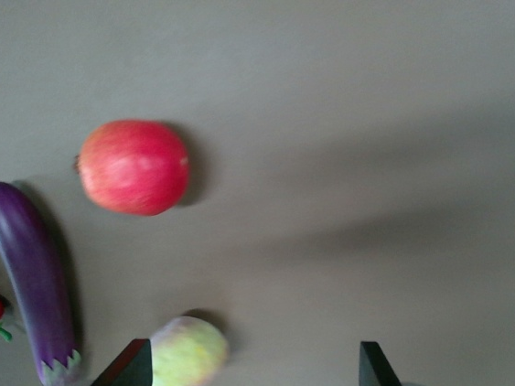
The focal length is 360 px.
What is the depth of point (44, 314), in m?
0.332
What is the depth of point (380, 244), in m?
0.326
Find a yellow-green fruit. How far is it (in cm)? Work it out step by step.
Location: (189, 348)
Endpoints: (156, 332), (207, 384)
Span in pixels = √((207 - 156)² + (384 - 332)²) = 73 px
True span ≈ 6.5 cm
Distance from the camera = focal length · true span / span in pixels = 360 · 6.5 / 73 = 32.1 cm
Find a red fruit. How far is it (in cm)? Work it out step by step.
Location: (132, 162)
Endpoints: (77, 167), (187, 167)
Span in pixels = 187 - 77 = 110 px
True span ≈ 7.8 cm
Distance from the camera = focal length · true span / span in pixels = 360 · 7.8 / 110 = 25.5 cm
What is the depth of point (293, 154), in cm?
30.5
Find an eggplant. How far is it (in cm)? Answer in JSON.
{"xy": [25, 241], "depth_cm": 31.1}
